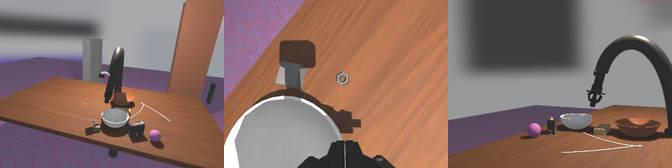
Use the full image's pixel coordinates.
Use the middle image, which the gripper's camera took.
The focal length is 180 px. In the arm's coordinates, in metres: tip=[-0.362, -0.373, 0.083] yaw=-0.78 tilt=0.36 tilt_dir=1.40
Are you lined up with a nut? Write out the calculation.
Nut: pixel (341, 75)
Spot straight below the gripper: (360, 140)
Offset right in the picture: about -0.023 m
Offset up in the picture: about 0.089 m
Picture right, in the arm's axes = (cos(yaw), sin(yaw)) = (cos(-0.78), sin(-0.78)) = (0.711, -0.703)
Picture up, in the arm's axes = (-sin(yaw), cos(yaw)) = (0.703, 0.711)
Move = offset right * picture right + offset up * picture up = -0.023 * (0.711, -0.703) + 0.089 * (0.703, 0.711) = (0.046, 0.079) m
Goal = tip + move = (-0.362, -0.373) + (0.046, 0.079) = (-0.316, -0.294) m
Distance to move = sqrt(0.046^2 + 0.079^2) = 0.091 m
Lined up (within 0.02 m)? 0.091 >= 0.02, so no
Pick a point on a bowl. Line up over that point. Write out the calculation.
Bowl: pixel (280, 134)
Spot straight below the gripper: (360, 140)
Offset right in the picture: about -0.115 m
Offset up in the picture: about 0.007 m
Picture right, in the arm's axes = (cos(yaw), sin(yaw)) = (cos(-0.78), sin(-0.78)) = (0.711, -0.703)
Picture up, in the arm's axes = (-sin(yaw), cos(yaw)) = (0.703, 0.711)
Move = offset right * picture right + offset up * picture up = -0.115 * (0.711, -0.703) + 0.007 * (0.703, 0.711) = (-0.077, 0.086) m
Goal = tip + move = (-0.362, -0.373) + (-0.077, 0.086) = (-0.439, -0.287) m
Distance to move = sqrt((-0.077)^2 + 0.086^2) = 0.115 m
Lined up already (within 0.02 m)? 0.115 >= 0.02, so no
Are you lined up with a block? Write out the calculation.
Block: pixel (291, 75)
Spot straight below the gripper: (360, 140)
Offset right in the picture: about -0.092 m
Offset up in the picture: about 0.090 m
Picture right, in the arm's axes = (cos(yaw), sin(yaw)) = (cos(-0.78), sin(-0.78)) = (0.711, -0.703)
Picture up, in the arm's axes = (-sin(yaw), cos(yaw)) = (0.703, 0.711)
Move = offset right * picture right + offset up * picture up = -0.092 * (0.711, -0.703) + 0.090 * (0.703, 0.711) = (-0.002, 0.129) m
Goal = tip + move = (-0.362, -0.373) + (-0.002, 0.129) = (-0.364, -0.244) m
Distance to move = sqrt((-0.002)^2 + 0.129^2) = 0.129 m
Lined up (within 0.02 m)? 0.129 >= 0.02, so no
